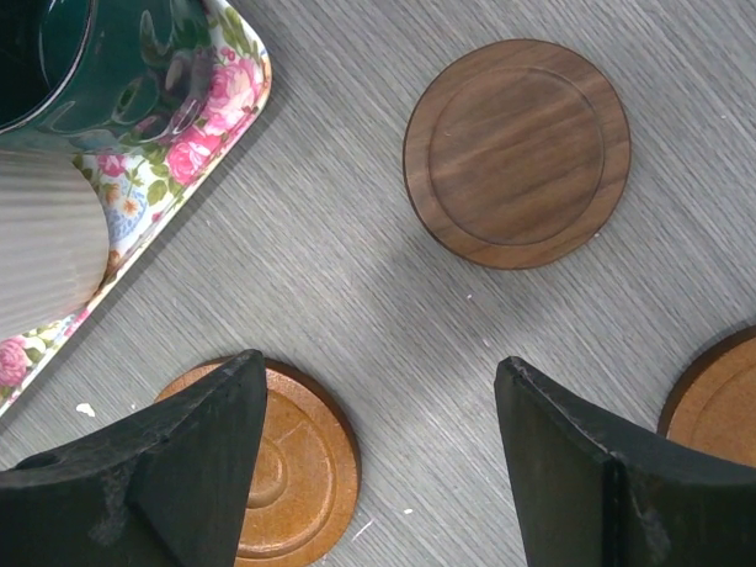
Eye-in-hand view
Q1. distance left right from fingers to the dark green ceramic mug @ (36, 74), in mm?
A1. left 144

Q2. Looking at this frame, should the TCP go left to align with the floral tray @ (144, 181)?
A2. Yes.

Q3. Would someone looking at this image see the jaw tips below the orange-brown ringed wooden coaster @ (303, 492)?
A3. No.

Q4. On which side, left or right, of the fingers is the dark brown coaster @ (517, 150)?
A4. right

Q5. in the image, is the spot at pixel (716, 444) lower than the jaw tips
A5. Yes.

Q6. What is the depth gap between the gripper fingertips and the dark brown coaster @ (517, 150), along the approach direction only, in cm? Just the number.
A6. 10.0

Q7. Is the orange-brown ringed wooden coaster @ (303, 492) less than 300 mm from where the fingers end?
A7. Yes.

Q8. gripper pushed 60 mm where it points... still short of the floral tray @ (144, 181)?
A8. Yes.

